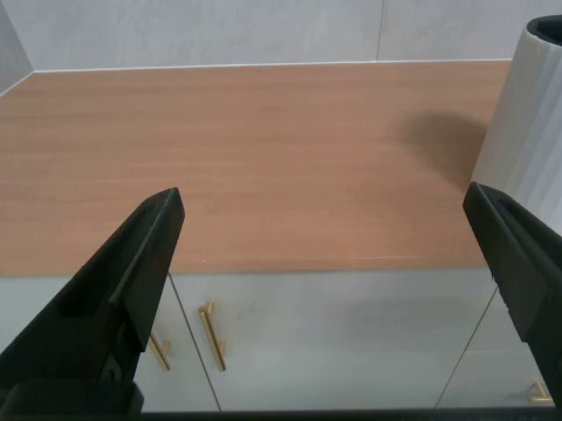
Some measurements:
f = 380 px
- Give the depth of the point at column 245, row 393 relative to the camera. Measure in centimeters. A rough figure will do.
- 68 centimeters.
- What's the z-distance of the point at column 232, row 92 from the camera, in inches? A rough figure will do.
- 30 inches.
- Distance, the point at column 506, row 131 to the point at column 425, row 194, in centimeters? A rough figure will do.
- 12 centimeters.
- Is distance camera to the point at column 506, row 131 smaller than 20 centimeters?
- No.
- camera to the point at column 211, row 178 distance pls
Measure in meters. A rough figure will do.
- 0.53 meters.
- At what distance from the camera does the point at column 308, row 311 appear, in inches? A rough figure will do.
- 19 inches.
